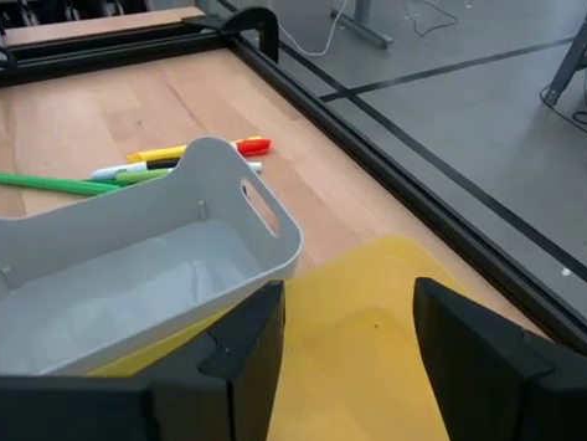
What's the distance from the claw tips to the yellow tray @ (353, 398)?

I estimate 16.8 centimetres.

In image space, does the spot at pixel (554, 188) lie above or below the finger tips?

The spot at pixel (554, 188) appears above the finger tips in the frame.

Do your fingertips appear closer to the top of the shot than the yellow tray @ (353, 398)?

Yes.

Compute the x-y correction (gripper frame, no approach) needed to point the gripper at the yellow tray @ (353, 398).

Go 1.8 centimetres right and 13.3 centimetres down.

